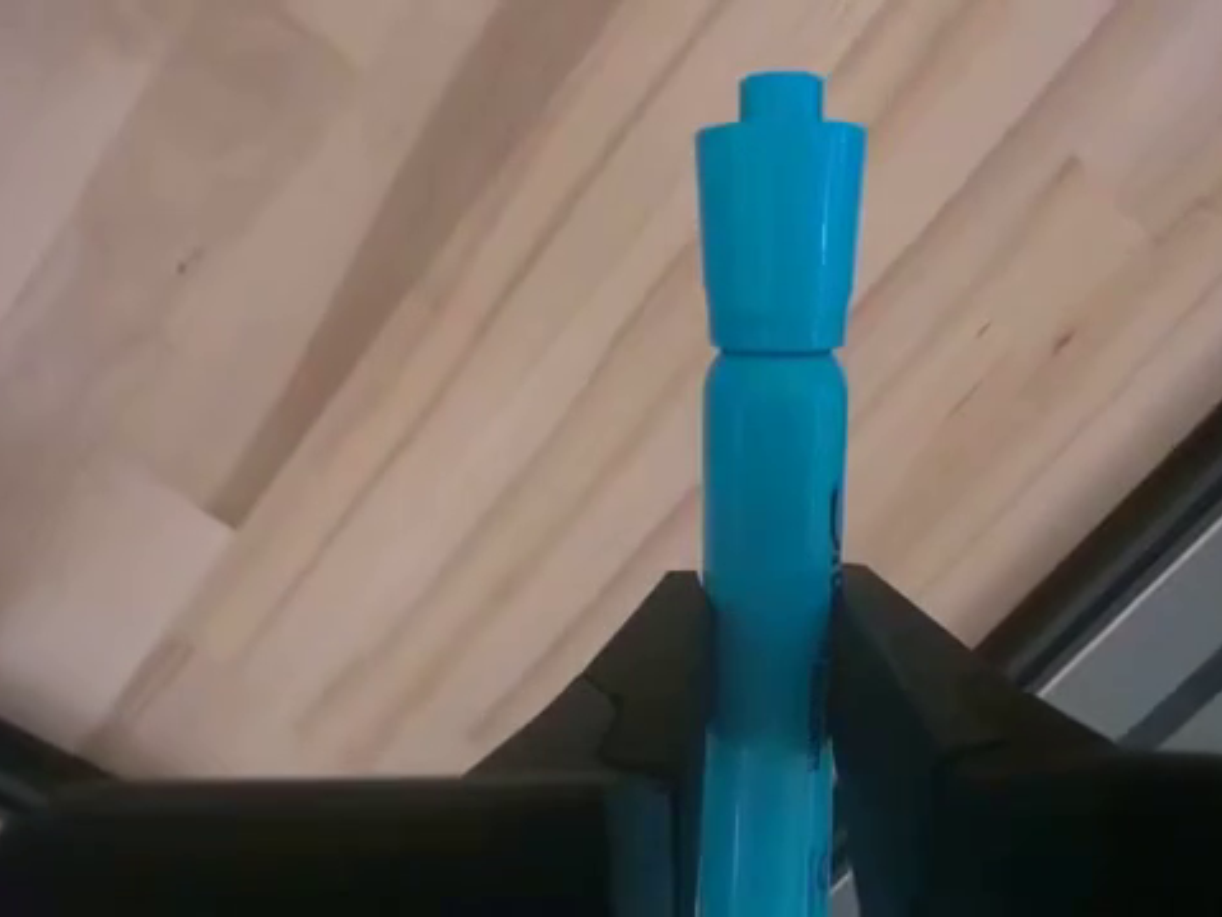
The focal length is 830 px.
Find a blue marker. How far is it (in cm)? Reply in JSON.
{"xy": [777, 161], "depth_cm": 8.4}
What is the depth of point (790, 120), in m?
0.08
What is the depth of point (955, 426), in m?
0.30
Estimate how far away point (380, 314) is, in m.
0.27
